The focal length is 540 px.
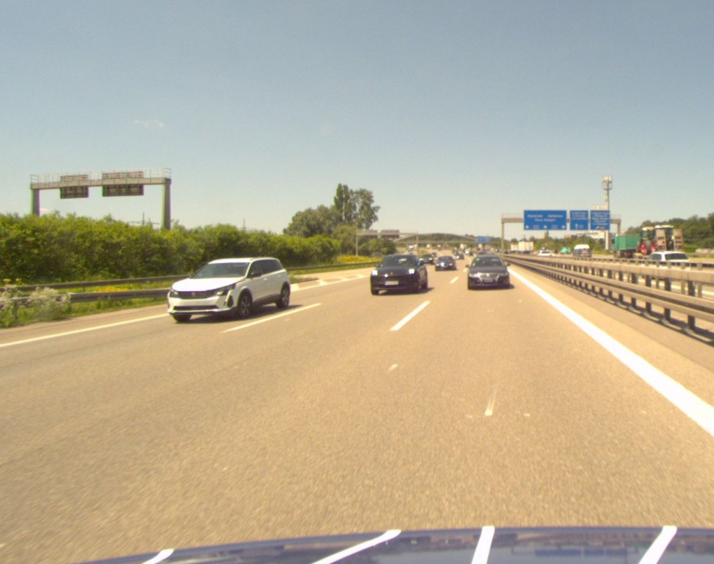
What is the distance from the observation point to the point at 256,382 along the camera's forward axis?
793 centimetres

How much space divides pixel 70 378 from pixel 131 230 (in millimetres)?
37503

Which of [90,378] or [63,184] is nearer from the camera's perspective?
[90,378]

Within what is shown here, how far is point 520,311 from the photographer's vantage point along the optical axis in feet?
46.6

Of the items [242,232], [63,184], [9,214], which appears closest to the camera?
[9,214]

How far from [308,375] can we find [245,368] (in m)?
1.27

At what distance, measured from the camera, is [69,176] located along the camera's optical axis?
220 feet

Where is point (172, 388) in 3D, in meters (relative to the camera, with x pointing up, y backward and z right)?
(-1.39, -7.97, -2.27)

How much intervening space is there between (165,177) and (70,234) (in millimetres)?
19396

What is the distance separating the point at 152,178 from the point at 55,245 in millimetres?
22455

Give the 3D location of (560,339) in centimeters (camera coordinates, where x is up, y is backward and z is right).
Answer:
(-108, -947, 383)

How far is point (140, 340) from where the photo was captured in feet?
43.3

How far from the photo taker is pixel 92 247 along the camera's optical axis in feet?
143

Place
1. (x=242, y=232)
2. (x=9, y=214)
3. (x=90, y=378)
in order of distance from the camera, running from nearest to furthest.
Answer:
(x=90, y=378)
(x=9, y=214)
(x=242, y=232)

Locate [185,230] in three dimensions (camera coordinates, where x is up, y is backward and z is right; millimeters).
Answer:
(5014, -56016, -15055)

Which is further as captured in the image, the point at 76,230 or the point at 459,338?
the point at 76,230

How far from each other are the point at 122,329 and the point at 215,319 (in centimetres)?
218

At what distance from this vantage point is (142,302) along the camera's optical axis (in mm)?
23216

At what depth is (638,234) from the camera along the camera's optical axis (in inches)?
2101

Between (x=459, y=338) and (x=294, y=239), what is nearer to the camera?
(x=459, y=338)

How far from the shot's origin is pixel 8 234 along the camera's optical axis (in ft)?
122

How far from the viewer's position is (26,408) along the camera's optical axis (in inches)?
299

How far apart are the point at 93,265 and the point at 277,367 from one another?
37.5 metres
